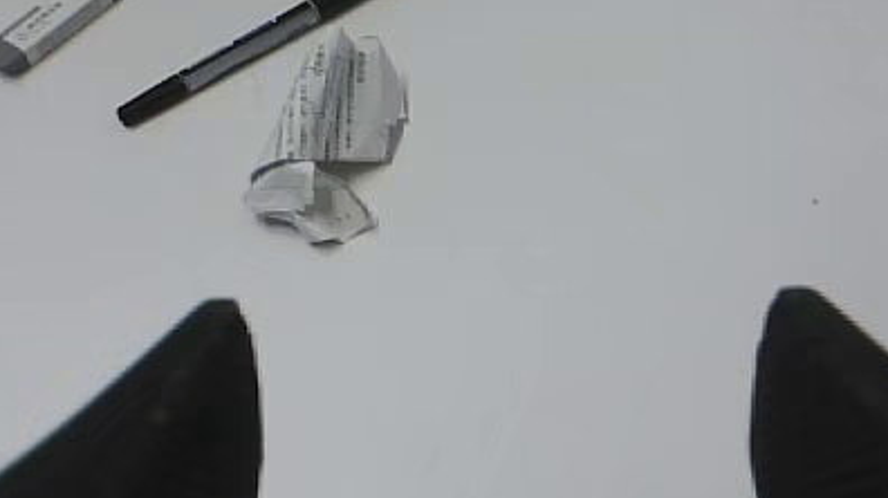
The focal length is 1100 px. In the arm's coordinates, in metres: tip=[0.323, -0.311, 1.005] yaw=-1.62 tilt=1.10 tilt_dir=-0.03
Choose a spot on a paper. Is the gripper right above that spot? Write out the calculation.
Paper: at (328, 135)
Where the gripper would land: below the picture
Offset right in the picture ~ -0.068 m
Offset up in the picture ~ 0.197 m
Picture right, in the arm's axes = (cos(yaw), sin(yaw)) = (cos(-1.62), sin(-1.62)) = (-0.049, -0.999)
Picture up, in the arm's axes = (-sin(yaw), cos(yaw)) = (0.999, -0.049)
Move = offset right * picture right + offset up * picture up = -0.068 * (-0.049, -0.999) + 0.197 * (0.999, -0.049) = (0.200, 0.058) m
New position = tip + move = (0.323, -0.311) + (0.200, 0.058) = (0.523, -0.253) m
Distance to move = sqrt(0.200**2 + 0.058**2) = 0.208 m
Lined up (within 0.02 m)? 0.208 >= 0.02, so no
